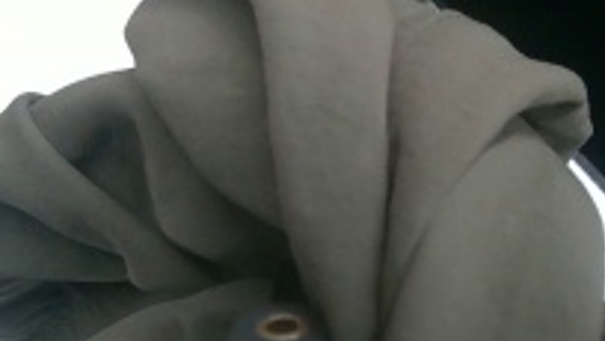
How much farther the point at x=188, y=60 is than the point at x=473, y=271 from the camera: 25 mm.
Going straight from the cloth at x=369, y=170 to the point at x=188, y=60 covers 34 mm.
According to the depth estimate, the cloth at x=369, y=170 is 77 mm from the camera.
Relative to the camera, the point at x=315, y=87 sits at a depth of 81 mm.
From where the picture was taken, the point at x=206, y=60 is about 95 mm away.
